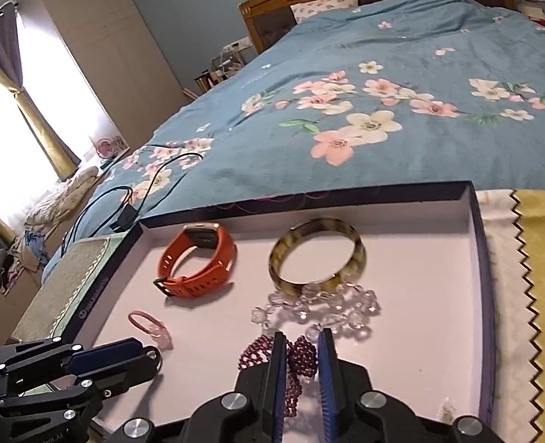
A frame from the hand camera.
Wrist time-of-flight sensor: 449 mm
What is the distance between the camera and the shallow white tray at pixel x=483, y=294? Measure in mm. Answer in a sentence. Looking through the camera, the shallow white tray at pixel x=483, y=294 is about 114 mm away.
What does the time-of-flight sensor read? 449 mm
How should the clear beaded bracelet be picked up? Grip it gently by a few beads and lift slowly, so that it doesn't snag or break.
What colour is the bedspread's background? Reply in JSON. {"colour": "blue"}
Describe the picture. A gripper reaches over a shallow white box with a dark rim, holding a fitness band, a bangle and beaded jewellery, beside a bed with a floral cover.
